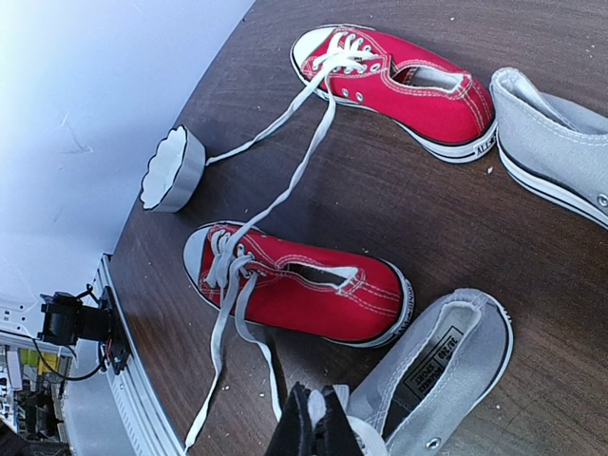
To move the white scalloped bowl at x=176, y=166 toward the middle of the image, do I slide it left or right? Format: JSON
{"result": "right"}
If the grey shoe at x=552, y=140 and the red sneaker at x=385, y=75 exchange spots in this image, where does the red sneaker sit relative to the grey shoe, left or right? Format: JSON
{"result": "right"}
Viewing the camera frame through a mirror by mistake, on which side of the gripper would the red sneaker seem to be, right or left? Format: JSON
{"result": "left"}
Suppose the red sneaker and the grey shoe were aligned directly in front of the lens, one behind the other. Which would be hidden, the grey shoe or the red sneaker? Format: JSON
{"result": "the red sneaker"}
